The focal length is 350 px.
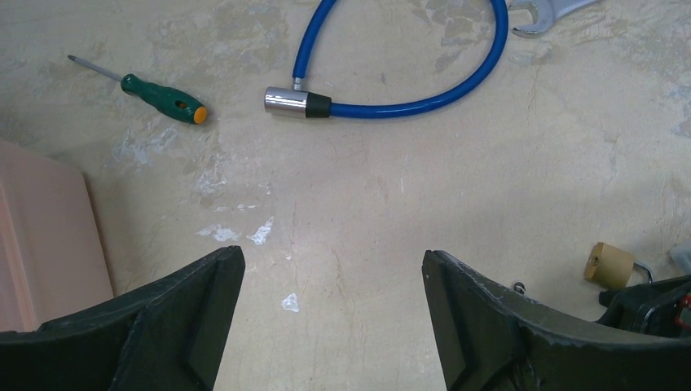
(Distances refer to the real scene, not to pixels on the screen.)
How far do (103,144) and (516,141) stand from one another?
406 millimetres

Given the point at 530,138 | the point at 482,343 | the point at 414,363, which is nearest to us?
the point at 482,343

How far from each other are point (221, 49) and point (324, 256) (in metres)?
0.233

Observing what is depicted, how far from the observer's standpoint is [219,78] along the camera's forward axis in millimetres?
350

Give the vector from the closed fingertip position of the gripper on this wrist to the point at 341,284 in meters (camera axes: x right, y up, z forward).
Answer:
(-0.001, -0.056, 0.178)

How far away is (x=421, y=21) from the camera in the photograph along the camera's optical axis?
35.3 cm

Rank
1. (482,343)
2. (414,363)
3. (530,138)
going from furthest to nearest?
1. (530,138)
2. (414,363)
3. (482,343)

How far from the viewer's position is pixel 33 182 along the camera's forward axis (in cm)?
26.2

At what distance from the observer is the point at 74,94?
0.351 m

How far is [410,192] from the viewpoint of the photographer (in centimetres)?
33.4

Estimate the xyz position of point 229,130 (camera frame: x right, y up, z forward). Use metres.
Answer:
(-0.120, 0.067, 0.344)

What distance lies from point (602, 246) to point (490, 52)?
0.209 metres

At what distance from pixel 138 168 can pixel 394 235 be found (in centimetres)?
25.8

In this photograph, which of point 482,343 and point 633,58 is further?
point 633,58

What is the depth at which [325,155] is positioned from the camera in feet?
1.114

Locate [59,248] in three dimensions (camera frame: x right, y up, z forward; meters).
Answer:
(-0.225, -0.039, 0.268)

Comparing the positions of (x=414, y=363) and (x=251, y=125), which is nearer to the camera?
(x=414, y=363)

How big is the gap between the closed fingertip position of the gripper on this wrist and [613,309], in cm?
16.7

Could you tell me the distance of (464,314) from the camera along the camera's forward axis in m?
0.098

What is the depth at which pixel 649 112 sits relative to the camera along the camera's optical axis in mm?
339

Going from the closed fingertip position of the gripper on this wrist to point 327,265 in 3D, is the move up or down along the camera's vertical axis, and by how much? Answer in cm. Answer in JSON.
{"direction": "down", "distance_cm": 3.8}

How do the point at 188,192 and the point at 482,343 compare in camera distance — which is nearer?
the point at 482,343

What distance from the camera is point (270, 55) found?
1.154 ft

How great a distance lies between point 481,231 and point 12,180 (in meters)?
0.372

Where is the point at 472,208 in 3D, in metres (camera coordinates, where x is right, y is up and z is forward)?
(0.115, -0.010, 0.332)

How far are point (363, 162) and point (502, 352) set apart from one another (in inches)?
10.75

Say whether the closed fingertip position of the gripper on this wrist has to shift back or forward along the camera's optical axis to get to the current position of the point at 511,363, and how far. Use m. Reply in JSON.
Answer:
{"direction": "back", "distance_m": 0.078}
